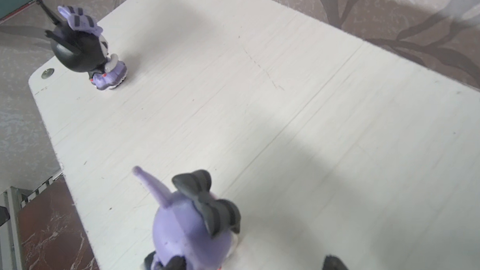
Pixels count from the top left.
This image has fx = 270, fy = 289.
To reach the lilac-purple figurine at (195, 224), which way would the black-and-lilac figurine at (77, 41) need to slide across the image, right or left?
right
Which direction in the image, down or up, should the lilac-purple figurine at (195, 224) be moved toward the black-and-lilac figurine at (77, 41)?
up
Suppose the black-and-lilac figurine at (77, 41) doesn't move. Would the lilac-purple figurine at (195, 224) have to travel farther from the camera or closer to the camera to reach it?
farther
